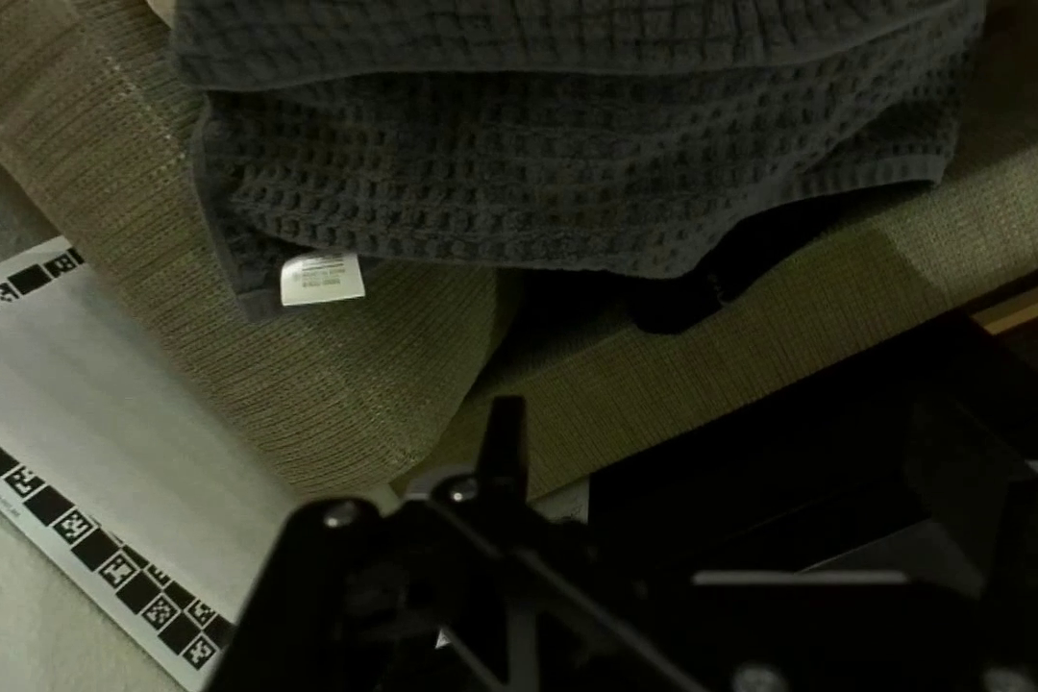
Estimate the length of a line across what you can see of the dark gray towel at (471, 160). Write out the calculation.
True size ~ 47.7 cm
Edges: (192, 160), (951, 160)
Size in pixels = 951 - 192 = 759 px
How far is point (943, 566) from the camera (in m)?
0.42
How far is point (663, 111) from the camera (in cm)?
31.8
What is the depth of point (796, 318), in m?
0.54
